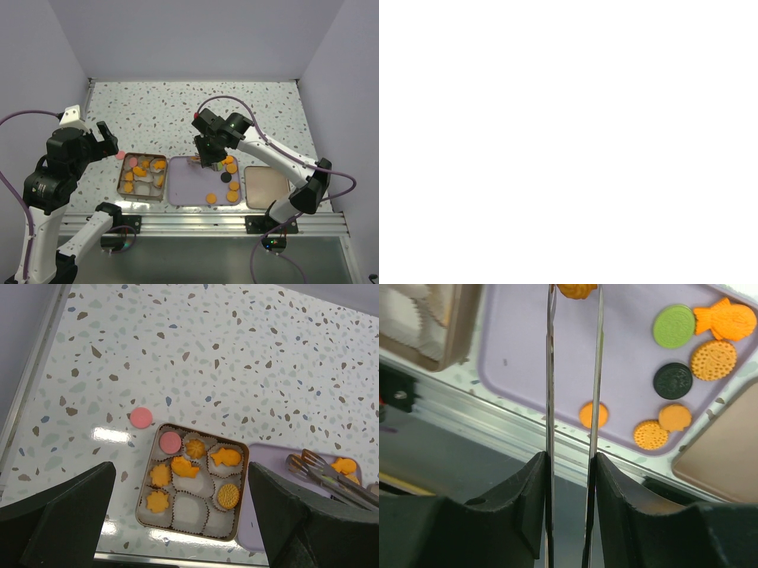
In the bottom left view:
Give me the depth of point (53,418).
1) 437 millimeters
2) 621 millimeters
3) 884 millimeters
1) 437 millimeters
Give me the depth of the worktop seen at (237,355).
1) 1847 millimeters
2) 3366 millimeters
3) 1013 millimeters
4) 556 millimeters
4) 556 millimeters
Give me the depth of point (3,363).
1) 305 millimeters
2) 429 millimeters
2) 429 millimeters
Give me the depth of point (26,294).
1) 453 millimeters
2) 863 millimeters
1) 453 millimeters
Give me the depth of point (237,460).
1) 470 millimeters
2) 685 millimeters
1) 470 millimeters
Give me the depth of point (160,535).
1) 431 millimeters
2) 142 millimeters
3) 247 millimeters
1) 431 millimeters
